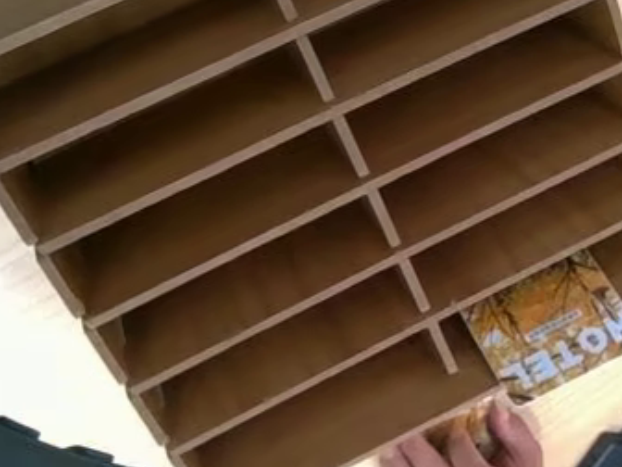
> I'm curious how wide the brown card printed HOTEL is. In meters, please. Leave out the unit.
0.056
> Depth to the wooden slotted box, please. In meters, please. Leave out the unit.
0.262
